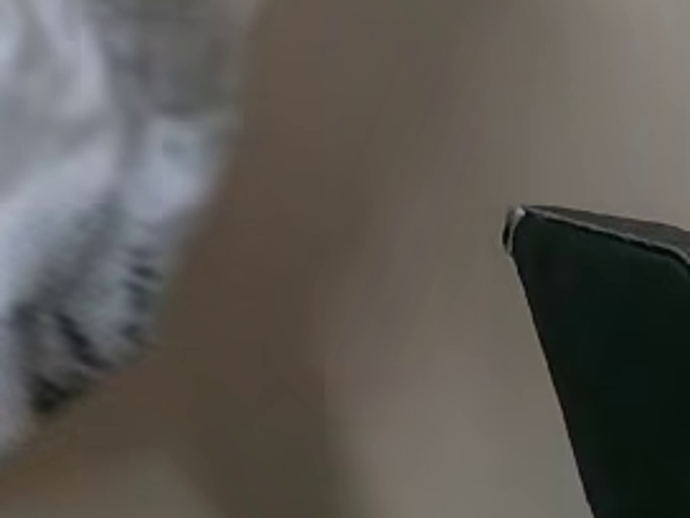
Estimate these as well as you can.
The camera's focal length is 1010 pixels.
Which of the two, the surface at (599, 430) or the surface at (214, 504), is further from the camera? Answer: The farther one is the surface at (214, 504).
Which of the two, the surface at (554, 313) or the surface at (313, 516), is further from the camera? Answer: The farther one is the surface at (313, 516).
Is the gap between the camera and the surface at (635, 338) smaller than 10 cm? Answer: Yes.
